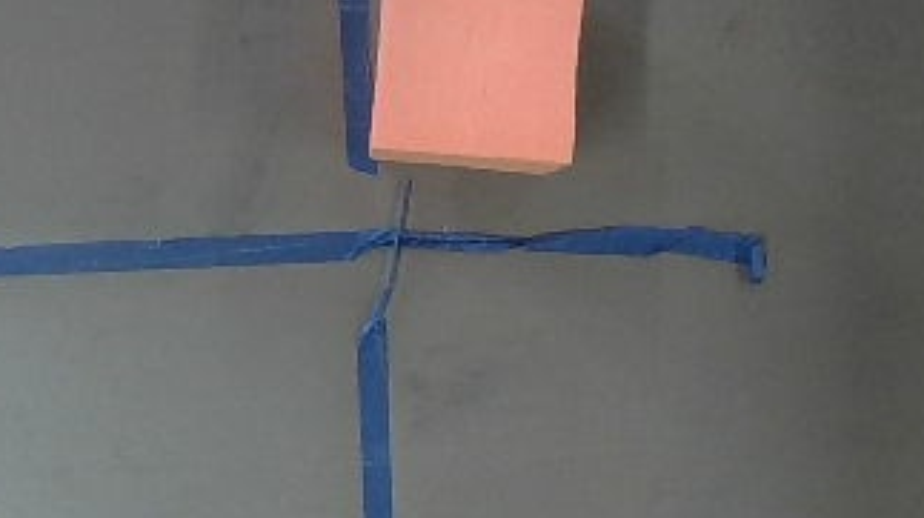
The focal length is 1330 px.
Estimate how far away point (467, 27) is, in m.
0.380
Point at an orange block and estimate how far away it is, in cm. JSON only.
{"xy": [479, 10], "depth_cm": 37.9}
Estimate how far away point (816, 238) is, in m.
0.453
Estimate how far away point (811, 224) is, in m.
0.452
